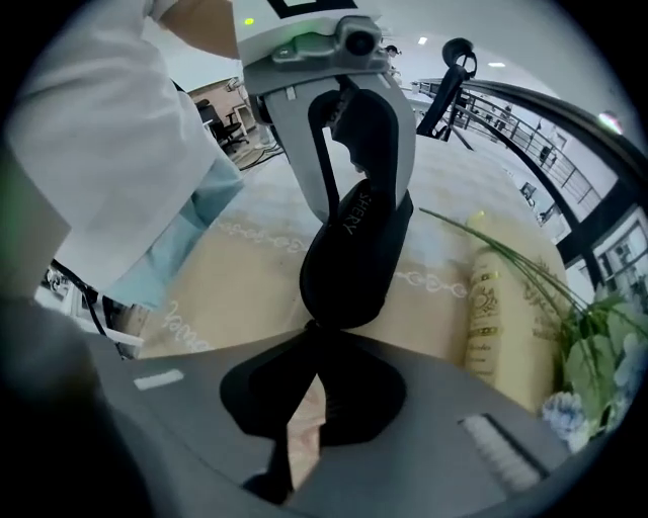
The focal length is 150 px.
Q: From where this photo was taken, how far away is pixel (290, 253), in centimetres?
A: That's 16.5 cm.
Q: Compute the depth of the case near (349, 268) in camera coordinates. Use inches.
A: It's roughly 3.9 in from the lens.
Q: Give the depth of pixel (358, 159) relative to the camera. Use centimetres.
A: I'd estimate 11.6 cm.
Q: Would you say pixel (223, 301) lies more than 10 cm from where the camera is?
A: yes
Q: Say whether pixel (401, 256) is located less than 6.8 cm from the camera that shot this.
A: no
